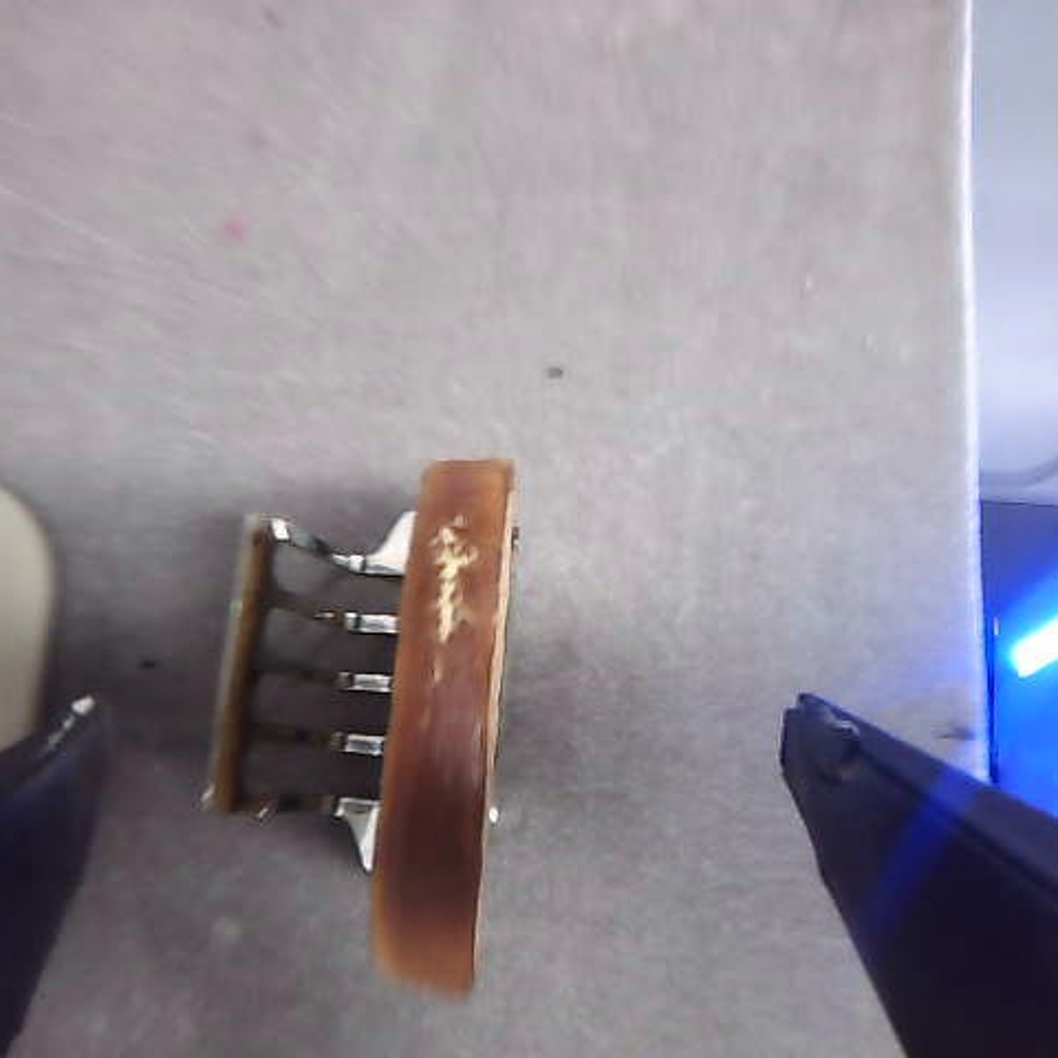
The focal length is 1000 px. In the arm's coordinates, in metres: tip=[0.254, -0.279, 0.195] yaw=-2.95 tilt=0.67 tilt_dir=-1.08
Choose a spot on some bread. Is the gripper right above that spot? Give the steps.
Bread: at (448, 730)
Where the gripper would land: (508, 750)
Gap right in the image ≈ -0.010 m
Gap up in the image ≈ 0.003 m
Image right, in the arm's axes = (cos(yaw), sin(yaw)) = (cos(-2.95), sin(-2.95)) = (-0.982, -0.190)
Image up, in the arm's axes = (-sin(yaw), cos(yaw)) = (0.190, -0.982)
Move = gap right × image right + gap up × image up = -0.010 × (-0.982, -0.190) + 0.003 × (0.190, -0.982) = (0.010, -0.001) m
Goal = tip + move = (0.254, -0.279) + (0.010, -0.001) = (0.264, -0.280) m
Distance to move = √(0.010² + (-0.001)²) = 0.010 m
Lined up (within 0.02 m)? 0.010 < 0.02, so yes
